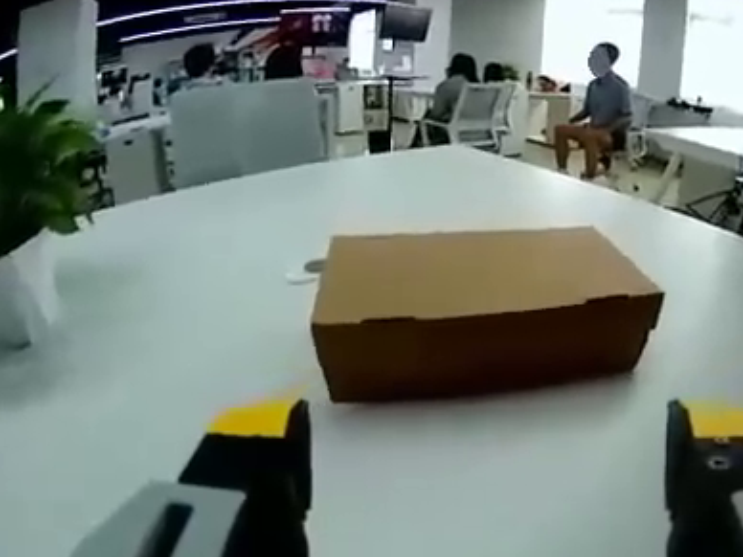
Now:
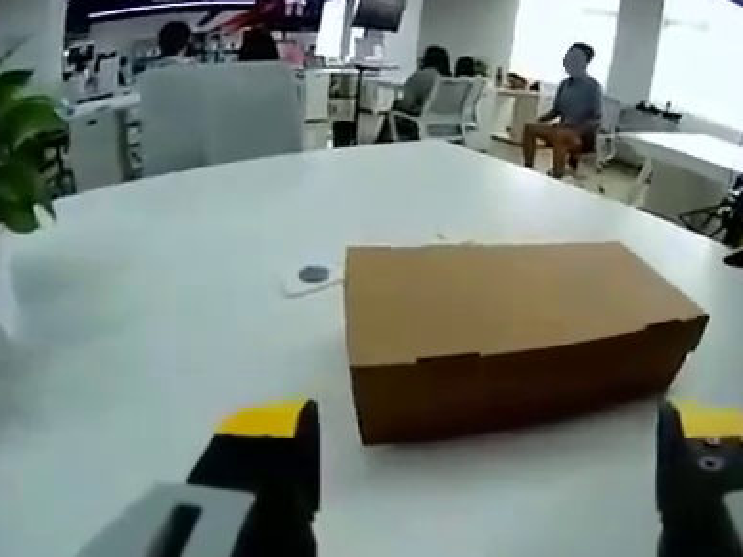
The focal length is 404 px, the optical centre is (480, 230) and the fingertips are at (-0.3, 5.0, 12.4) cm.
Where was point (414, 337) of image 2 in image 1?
[377, 305]
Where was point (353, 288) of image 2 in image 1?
[333, 267]
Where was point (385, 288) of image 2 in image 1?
[364, 267]
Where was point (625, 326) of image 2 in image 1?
[565, 299]
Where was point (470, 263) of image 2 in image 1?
[441, 247]
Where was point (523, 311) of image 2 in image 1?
[481, 285]
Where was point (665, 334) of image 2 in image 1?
[614, 309]
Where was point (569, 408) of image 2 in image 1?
[529, 379]
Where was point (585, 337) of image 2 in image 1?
[526, 308]
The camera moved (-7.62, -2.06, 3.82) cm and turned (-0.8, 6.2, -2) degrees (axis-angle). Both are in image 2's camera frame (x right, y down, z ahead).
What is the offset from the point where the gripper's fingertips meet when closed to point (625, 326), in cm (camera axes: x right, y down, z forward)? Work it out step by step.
Match in image 1: (565, 299)
Lens distortion: small
Without the rotation = (565, 299) rotated by (0.8, -6.2, 2) degrees = (518, 294)
Disparity in x = 518 - 625 = -107 px
Pixels from centre = 518 - 480 = 38 px
Depth = (focal length * move right - pixels from centre * move ahead) / disparity = (404 * (-7.62) - 38 * 3.82) / (-107) = (-3078.48 - 145.16) / (-107) = -3223.64 / (-107) = 30.1 cm
Right of the camera ≈ 11.5 cm
Down from the camera ≈ 7.6 cm
From the fingertips = (right, down, depth) - fingertips = (11.5, 7.6, 30.1) - (-0.3, 5.0, 12.4) = (11.8, 2.6, 17.7) cm
Between the fingers? no
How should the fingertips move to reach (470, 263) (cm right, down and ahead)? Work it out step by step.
Match in image 1: (441, 247)
Lens distortion: small
Without the rotation = (441, 247) rotated by (0.8, -6.2, 2) degrees = (396, 239)
Disparity in x = 396 - 470 = -74 px
Pixels from centre = 396 - 480 = -84 px
Depth = (focal length * move right - pixels from centre * move ahead) / disparity = (404 * (-7.62) - (-84) * 3.82) / (-74) = (-3078.48 - (-320.88)) / (-74) = -2757.6 / (-74) = 37.3 cm
Right of the camera = (x - centre x) * depth / focal length = (470 - 480) * 37.3 / 404 = -0.9 cm
Down from the camera = (y - centre y) * depth / focal length = (263 - 230) * 37.3 / 404 = 3.0 cm
From the fingertips = (right, down, depth) - fingertips = (-0.9, 3.0, 37.3) - (-0.3, 5.0, 12.4) = (-0.6, -2.0, 24.9) cm
Between the fingers? no
